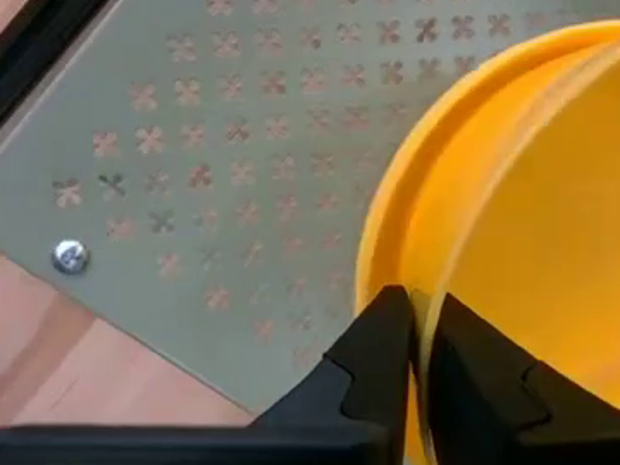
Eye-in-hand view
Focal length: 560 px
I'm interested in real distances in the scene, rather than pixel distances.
Based on this photo, what's the distance between the point at x=148, y=59 and the point at x=16, y=207?
around 0.053 m
Based on this photo, what's the distance between the point at x=488, y=93 and the point at x=250, y=47?
around 0.074 m
Based on this photo, what's the distance between the point at x=446, y=374 and the point at x=209, y=314?
around 0.102 m
